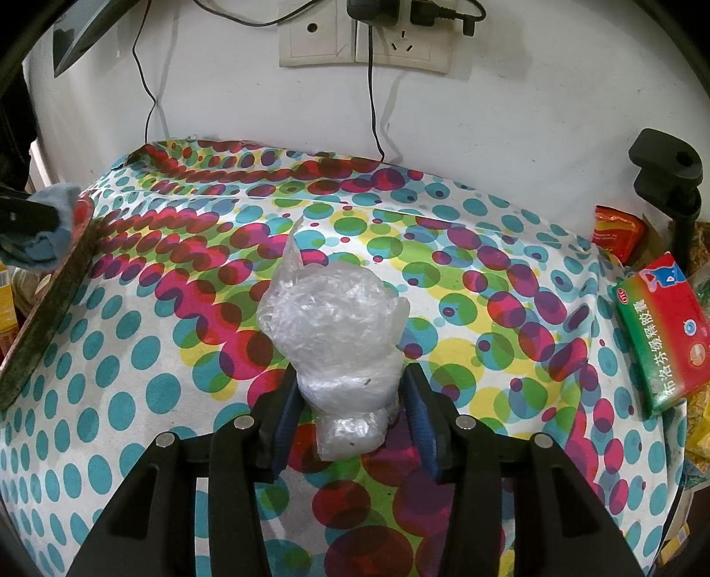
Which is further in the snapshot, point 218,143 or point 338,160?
point 218,143

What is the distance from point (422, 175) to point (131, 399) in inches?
11.85

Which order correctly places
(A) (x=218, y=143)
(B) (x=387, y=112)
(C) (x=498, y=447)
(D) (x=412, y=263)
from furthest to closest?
(A) (x=218, y=143)
(B) (x=387, y=112)
(D) (x=412, y=263)
(C) (x=498, y=447)

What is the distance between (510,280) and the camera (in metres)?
0.170

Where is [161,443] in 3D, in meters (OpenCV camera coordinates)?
(-0.059, 0.043, 0.059)

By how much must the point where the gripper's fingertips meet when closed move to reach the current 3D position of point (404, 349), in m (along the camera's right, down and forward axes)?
(0.025, -0.011, 0.009)

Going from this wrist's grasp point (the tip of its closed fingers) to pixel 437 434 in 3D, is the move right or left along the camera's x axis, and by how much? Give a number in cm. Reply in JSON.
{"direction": "right", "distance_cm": 2.4}

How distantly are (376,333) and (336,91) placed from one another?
0.838 ft

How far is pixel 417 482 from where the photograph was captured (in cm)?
9.6

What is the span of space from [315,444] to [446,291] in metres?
0.116

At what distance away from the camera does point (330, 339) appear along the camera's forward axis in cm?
9.0

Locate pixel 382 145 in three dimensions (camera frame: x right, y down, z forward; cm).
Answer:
(2.9, -16.1, 24.9)

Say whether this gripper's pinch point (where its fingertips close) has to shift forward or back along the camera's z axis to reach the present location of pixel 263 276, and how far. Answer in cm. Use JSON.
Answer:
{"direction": "forward", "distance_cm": 4.0}

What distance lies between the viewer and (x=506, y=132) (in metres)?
0.188

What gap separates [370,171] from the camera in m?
0.252

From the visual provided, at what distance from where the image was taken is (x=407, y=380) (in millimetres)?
105

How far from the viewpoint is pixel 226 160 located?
0.290 metres

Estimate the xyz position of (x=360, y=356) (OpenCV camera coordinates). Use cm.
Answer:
(0.2, 1.9, 9.2)

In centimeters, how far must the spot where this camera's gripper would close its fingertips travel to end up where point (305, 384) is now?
4.1

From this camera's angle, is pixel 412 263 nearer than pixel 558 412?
No

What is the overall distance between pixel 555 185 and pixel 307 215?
246 millimetres

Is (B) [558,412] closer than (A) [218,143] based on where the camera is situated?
Yes

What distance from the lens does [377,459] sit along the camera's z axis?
104 mm

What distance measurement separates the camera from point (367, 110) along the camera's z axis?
224 millimetres

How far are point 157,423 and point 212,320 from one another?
7.0 centimetres

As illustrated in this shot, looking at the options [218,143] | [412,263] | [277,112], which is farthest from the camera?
[218,143]

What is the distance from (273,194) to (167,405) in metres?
0.200
